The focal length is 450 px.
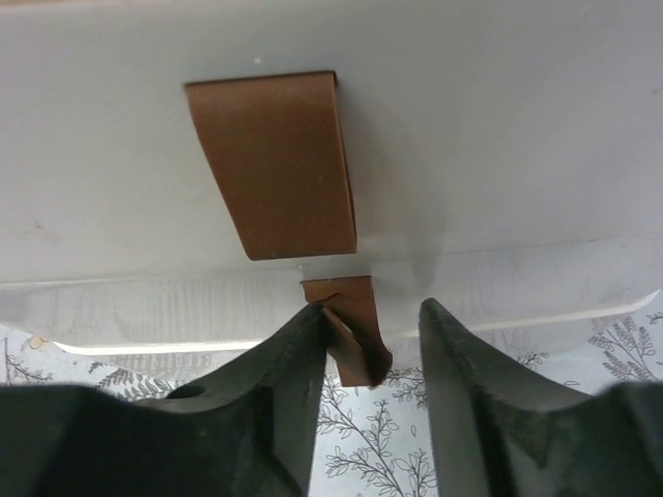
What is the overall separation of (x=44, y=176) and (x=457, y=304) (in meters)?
0.122

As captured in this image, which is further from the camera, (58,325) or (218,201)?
(58,325)

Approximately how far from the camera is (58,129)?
0.274ft

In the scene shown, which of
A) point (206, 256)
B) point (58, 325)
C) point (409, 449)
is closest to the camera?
point (206, 256)

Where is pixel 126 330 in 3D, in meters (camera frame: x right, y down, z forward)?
(-0.073, 0.030, 0.168)

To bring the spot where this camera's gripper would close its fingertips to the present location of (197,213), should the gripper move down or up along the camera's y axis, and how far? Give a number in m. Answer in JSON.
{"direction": "up", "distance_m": 0.028}

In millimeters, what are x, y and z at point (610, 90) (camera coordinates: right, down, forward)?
(49, -28, 75)

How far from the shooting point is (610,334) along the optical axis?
9.50 inches

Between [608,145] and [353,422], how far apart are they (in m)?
0.199

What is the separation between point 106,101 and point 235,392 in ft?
0.174

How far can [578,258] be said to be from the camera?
0.124m

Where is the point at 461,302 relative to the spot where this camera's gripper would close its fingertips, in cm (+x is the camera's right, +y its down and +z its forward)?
(3.1, -0.1, 0.3)

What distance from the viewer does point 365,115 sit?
0.080 metres

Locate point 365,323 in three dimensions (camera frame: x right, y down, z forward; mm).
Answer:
(11, 24, 141)

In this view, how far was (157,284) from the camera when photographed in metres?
0.133

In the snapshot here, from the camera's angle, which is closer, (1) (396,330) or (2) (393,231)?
(2) (393,231)

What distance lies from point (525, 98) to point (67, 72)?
0.075 meters

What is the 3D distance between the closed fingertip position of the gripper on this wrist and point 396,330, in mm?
32

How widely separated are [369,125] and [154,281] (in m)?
0.081

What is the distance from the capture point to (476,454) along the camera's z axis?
0.066 metres

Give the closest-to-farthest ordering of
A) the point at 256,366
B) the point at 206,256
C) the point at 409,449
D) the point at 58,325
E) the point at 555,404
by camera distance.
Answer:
the point at 555,404
the point at 256,366
the point at 206,256
the point at 58,325
the point at 409,449

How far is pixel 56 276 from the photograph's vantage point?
129 mm

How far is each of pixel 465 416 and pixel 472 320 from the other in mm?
98

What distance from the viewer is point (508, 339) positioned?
19.4cm

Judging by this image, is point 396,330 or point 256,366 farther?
point 396,330

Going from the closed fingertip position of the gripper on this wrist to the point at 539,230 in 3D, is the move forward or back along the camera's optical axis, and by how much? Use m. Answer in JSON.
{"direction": "back", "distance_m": 0.038}

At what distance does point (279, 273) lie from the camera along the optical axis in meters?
0.129
